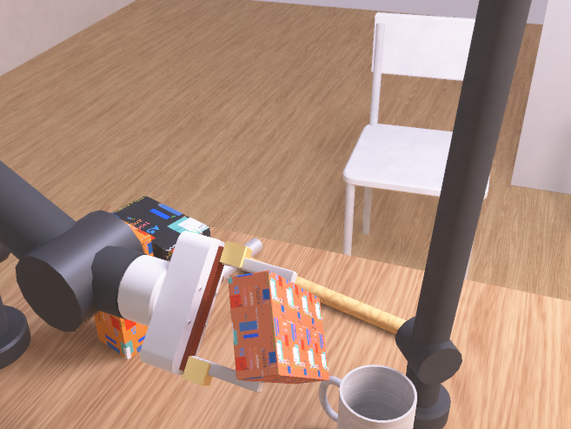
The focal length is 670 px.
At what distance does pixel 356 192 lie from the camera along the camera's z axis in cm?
292.5

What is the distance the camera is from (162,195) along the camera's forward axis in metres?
2.916

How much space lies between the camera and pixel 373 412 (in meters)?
0.859

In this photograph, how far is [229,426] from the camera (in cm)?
87.1

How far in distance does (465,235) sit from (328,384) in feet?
0.837

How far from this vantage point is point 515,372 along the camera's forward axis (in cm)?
95.5

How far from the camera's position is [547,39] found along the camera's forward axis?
8.602 ft

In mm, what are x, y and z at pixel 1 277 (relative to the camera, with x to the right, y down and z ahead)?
(-1038, 228, 2422)

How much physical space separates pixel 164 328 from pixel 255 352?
0.136 metres

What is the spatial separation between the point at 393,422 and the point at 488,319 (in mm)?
366

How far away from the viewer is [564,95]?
2.702m

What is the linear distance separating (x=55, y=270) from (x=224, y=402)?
13.77 inches

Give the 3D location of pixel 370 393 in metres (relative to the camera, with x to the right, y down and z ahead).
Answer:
(0.107, 0.224, 0.842)

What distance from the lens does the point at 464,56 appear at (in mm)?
2205

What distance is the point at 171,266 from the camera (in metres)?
0.667

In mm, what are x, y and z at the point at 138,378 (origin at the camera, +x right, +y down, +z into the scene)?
(-208, 232, 944)
